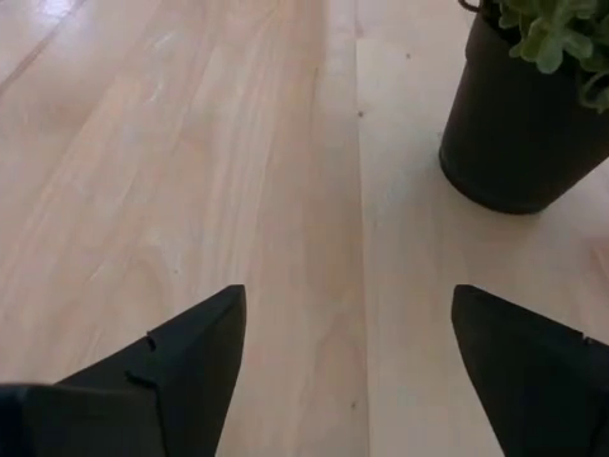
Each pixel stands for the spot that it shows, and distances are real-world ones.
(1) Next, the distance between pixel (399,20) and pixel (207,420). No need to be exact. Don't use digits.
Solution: thirty-three centimetres
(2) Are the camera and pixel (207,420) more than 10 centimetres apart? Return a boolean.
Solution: false
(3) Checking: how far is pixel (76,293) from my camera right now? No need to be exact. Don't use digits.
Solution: fifteen centimetres
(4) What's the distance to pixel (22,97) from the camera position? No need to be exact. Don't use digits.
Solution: twenty-one centimetres
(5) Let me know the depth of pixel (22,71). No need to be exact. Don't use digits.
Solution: twenty-three centimetres
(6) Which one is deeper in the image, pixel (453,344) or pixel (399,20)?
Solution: pixel (399,20)
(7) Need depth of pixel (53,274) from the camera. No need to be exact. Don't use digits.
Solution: sixteen centimetres
